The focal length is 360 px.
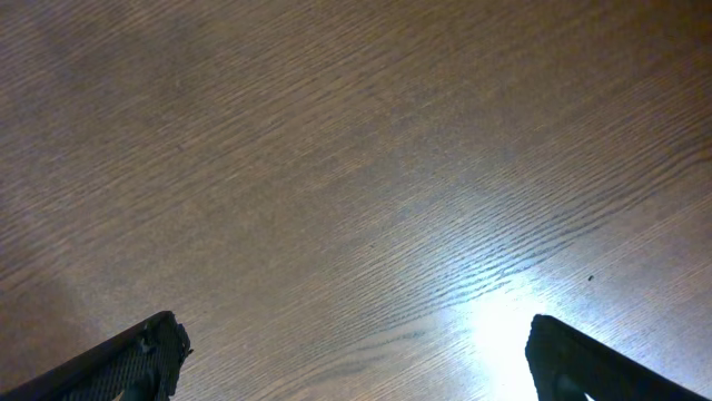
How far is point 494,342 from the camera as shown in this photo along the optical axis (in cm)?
27.9

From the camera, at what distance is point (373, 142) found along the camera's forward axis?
0.247 meters

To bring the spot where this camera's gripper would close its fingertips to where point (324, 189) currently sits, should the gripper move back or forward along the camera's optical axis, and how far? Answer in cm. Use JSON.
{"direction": "forward", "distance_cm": 15.2}

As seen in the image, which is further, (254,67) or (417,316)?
(417,316)

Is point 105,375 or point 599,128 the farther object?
point 599,128

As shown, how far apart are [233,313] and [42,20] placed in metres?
0.215

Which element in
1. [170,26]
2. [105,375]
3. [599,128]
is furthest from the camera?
[599,128]

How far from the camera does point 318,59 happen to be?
0.772 feet

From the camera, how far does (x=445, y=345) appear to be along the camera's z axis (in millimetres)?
274

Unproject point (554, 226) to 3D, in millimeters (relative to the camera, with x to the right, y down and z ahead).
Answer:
(153, 21, 272)

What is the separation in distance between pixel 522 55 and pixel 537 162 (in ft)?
0.252

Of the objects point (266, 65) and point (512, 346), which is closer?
point (266, 65)

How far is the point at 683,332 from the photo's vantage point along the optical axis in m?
0.300

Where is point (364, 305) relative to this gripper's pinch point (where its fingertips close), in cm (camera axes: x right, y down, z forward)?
(0.9, 4.2, 16.7)

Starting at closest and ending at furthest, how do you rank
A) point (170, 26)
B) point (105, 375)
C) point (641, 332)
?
point (105, 375), point (170, 26), point (641, 332)

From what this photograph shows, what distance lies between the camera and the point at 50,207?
8.94 inches

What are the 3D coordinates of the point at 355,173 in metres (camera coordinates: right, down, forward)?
(0.002, -0.018, 0.248)

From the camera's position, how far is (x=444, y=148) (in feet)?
0.832

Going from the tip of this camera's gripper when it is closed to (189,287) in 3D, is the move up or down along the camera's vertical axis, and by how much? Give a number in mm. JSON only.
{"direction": "down", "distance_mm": 25}

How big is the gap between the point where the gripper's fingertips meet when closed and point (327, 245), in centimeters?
15.9

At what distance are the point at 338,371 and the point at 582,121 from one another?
0.257 meters

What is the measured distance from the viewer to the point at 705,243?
0.955 ft

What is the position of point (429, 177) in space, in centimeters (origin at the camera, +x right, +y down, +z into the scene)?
(5.4, -1.5, 25.5)

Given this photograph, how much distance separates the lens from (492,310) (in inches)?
10.84

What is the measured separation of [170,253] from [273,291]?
0.073 metres

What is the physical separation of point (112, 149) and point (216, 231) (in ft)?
0.268

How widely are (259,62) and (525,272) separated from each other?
0.798ft
